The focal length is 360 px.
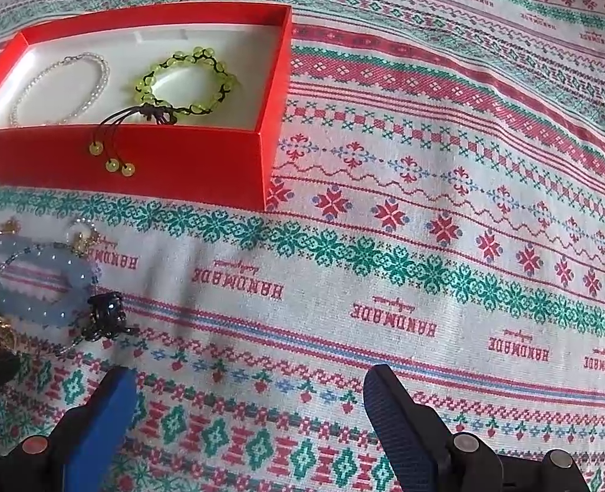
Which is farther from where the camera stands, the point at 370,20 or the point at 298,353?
the point at 370,20

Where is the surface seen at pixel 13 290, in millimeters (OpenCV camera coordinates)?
(-154, 21, 149)

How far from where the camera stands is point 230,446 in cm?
12.6

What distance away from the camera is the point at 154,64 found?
165 millimetres

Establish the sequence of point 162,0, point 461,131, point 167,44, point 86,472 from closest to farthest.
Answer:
point 86,472
point 167,44
point 461,131
point 162,0

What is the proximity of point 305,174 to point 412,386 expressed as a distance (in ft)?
0.38

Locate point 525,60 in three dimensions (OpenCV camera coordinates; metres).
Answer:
(0.200, -0.164, 0.245)

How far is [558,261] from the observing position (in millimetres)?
176

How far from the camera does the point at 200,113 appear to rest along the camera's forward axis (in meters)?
0.15

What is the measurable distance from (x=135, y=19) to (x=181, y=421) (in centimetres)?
21.3

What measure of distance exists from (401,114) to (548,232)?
11.2 cm

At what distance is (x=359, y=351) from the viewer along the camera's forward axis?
0.15 m

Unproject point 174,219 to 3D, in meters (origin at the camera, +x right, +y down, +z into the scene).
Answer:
(-0.061, -0.013, 0.168)

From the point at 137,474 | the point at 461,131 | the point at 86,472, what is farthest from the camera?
the point at 461,131

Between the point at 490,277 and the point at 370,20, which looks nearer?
the point at 490,277

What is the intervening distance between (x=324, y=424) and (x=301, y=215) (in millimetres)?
95

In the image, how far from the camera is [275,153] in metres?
0.18

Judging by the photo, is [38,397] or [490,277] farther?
[490,277]

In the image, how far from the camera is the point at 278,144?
191mm

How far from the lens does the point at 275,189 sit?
18.0 cm

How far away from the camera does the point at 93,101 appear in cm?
15.6

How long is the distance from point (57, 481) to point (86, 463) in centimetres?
1.1

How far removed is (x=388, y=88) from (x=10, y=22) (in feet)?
1.15
